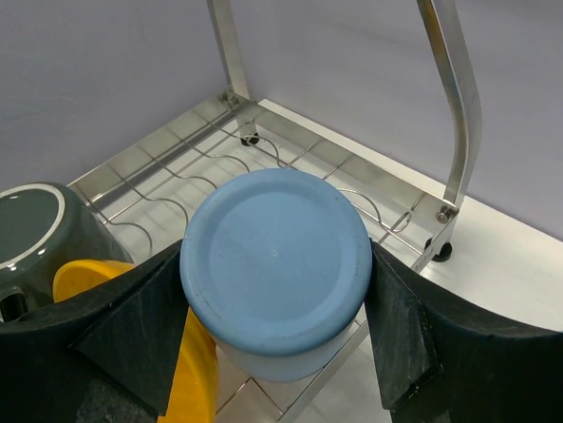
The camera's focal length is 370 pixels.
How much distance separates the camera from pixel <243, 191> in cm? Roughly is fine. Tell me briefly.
The camera is 13 centimetres from pixel <243, 191>.

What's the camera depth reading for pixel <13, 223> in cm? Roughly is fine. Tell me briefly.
24 centimetres or so.

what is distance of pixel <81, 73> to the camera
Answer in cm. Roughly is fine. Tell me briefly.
Depth: 39 centimetres.

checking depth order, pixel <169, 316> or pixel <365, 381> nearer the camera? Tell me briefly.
That would be pixel <169, 316>.

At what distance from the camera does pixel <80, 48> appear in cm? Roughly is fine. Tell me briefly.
It's roughly 37 centimetres from the lens.

